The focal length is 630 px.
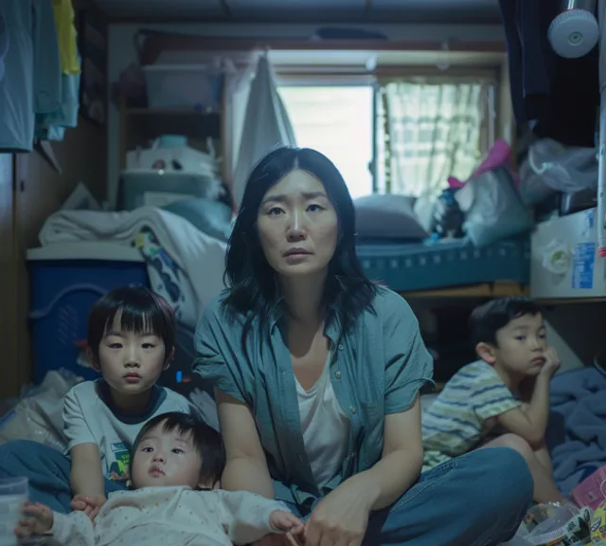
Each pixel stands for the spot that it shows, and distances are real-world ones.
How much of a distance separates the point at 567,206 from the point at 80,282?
1.69 meters

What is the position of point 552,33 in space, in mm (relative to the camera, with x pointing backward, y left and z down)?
(-1448, -573, -549)

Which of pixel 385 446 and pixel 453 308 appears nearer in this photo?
pixel 385 446

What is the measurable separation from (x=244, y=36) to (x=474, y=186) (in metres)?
1.48

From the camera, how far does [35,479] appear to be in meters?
1.17

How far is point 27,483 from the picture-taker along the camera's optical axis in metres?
1.09

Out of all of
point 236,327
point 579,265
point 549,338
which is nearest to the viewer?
point 236,327

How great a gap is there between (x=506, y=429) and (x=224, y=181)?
187 centimetres

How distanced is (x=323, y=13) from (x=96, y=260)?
5.99 ft

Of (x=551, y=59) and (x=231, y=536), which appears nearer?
(x=231, y=536)

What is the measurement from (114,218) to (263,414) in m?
1.43

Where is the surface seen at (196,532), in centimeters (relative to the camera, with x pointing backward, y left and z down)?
(-100, 17, 41)

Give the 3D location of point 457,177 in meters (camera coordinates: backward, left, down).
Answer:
(-3.25, -0.80, -0.49)

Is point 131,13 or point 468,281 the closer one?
point 468,281

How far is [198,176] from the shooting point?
283 cm

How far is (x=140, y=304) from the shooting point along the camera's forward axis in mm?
1339

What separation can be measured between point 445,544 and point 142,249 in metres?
1.54

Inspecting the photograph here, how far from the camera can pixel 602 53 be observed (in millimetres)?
1381

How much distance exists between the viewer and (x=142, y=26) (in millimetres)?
3285

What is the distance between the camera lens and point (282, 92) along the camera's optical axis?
11.2 ft

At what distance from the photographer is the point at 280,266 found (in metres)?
1.13

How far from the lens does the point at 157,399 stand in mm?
1377

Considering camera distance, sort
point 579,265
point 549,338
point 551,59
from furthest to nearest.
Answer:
point 549,338
point 579,265
point 551,59
